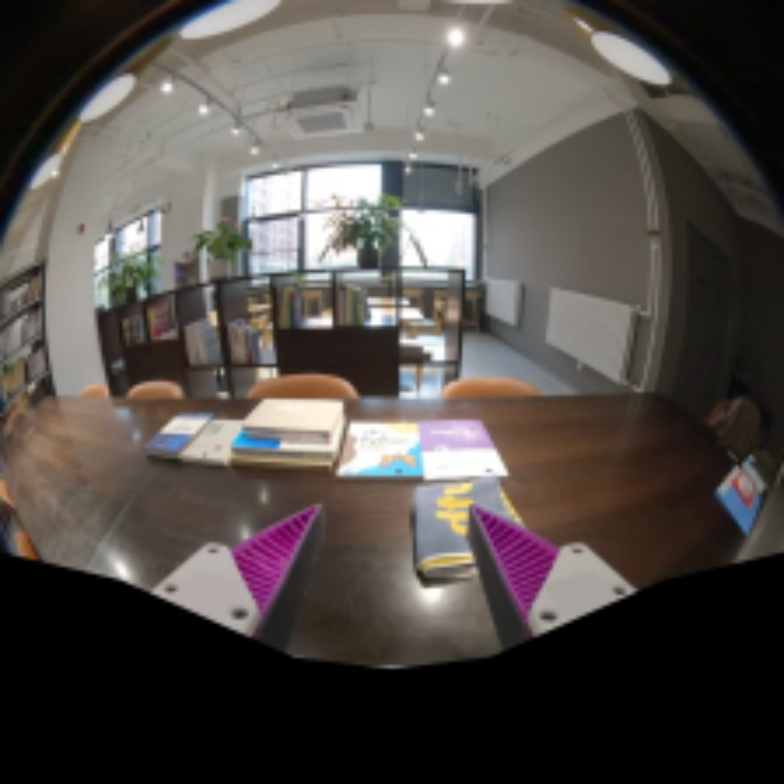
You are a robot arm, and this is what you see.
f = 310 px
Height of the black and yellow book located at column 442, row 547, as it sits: 6 cm
